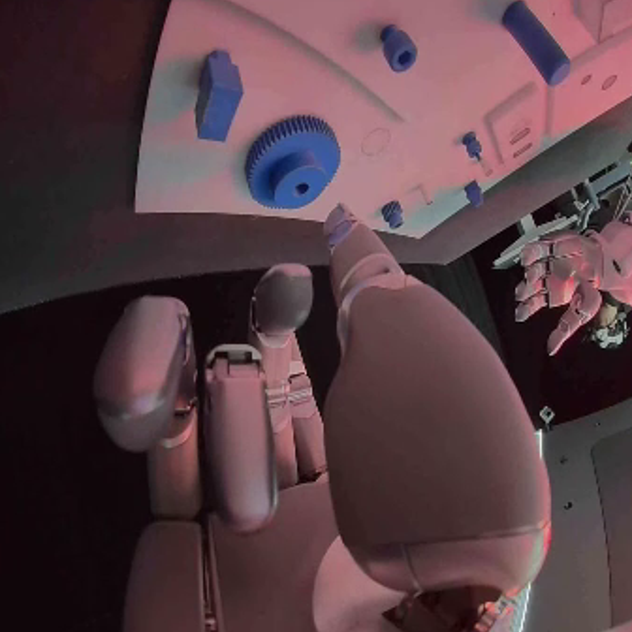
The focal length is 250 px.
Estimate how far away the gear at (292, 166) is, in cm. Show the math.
Physical size ≈ 4.4 cm
Edges: (292, 117), (292, 207)
Size in pixels = 207 - 117 = 90 px
Depth = focal length * physical size / size in pixels = 250 * 4.4 / 90 = 12.2 cm
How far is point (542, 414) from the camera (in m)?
2.17
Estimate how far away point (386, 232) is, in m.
0.33
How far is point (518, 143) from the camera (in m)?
0.20
